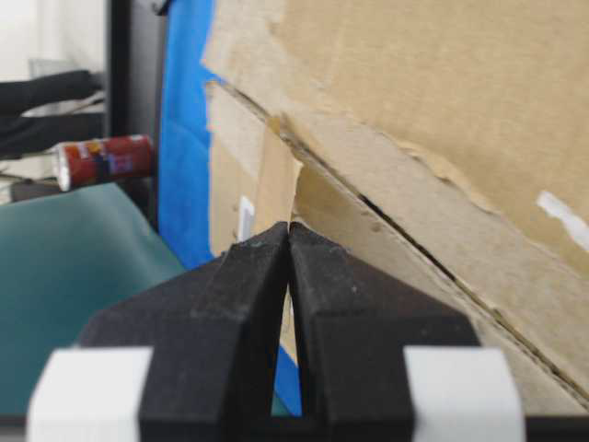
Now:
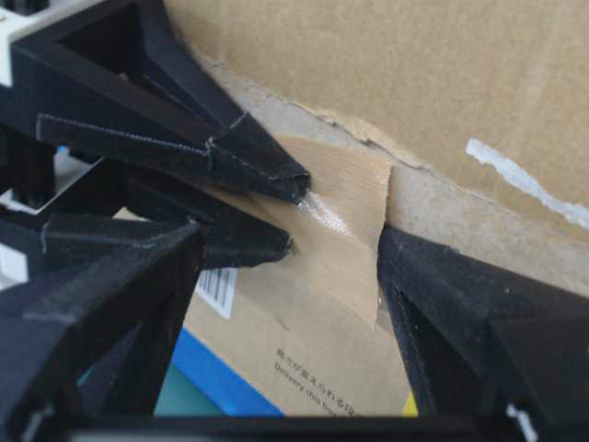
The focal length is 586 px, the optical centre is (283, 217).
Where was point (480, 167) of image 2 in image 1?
[549, 220]
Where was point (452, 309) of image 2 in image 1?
on the gripper
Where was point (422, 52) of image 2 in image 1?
[509, 100]
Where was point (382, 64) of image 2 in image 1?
[471, 107]
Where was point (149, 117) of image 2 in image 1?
moved
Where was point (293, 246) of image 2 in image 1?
moved
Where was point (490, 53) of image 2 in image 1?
[572, 109]
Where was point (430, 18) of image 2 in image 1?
[520, 68]
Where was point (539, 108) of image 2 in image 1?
out of view
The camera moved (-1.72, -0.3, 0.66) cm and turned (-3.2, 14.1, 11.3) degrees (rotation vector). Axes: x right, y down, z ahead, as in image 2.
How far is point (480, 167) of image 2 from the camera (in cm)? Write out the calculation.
Match in image 1: (549, 220)
Lens distortion: small
With the camera's turn undone = (549, 220) rotated by (3.2, -14.1, -11.3) degrees = (384, 153)
Shift in x = 384 - 480 = -96 px
Pixels from centre = 384 - 283 = 101 px
Depth = (focal length · move right - pixels from centre · move ahead) / shift = (586 · (-1.72) - 101 · 0.66) / (-96) = (-1007.92 - 66.66) / (-96) = -1074.58 / (-96) = 11.2 cm
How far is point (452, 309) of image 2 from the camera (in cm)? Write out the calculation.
Match in image 1: it moves with the camera, so can't triangulate
Depth by eye ≈ 9.1 cm
